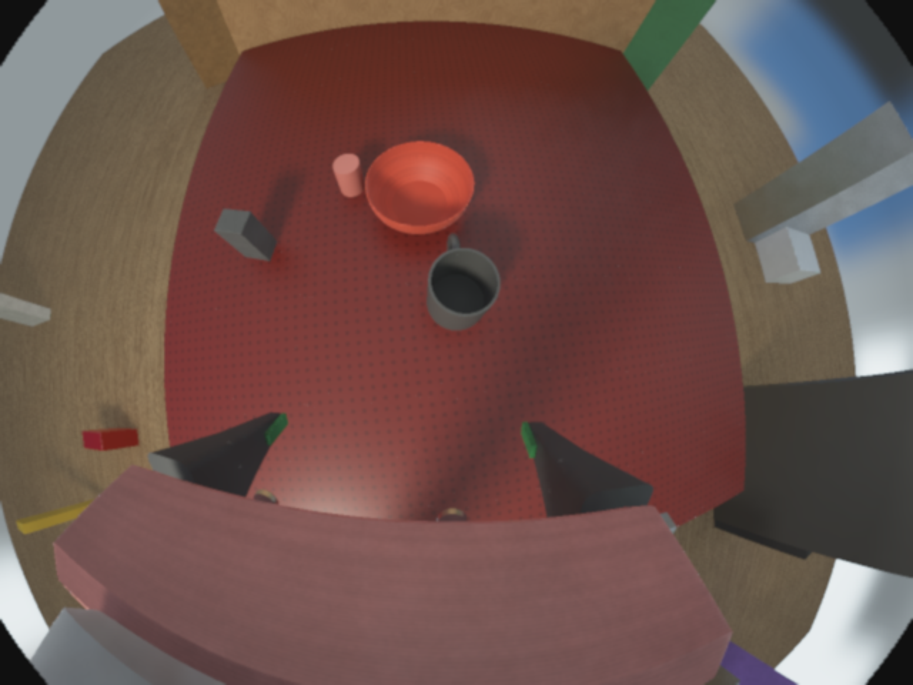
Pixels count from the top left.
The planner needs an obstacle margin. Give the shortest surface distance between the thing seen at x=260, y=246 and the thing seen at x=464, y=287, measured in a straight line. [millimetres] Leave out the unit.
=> 254
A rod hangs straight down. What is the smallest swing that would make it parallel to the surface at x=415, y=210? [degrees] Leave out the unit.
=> 90
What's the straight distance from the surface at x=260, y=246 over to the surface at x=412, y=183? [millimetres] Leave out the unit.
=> 255
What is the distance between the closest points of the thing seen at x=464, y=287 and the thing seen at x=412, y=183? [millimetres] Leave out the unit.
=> 17
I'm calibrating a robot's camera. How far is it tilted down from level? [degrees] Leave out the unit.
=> 80
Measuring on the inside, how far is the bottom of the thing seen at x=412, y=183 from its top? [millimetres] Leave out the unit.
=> 60
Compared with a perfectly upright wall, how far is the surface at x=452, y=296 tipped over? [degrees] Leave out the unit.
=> 90
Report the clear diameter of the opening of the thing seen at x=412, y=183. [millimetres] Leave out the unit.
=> 150
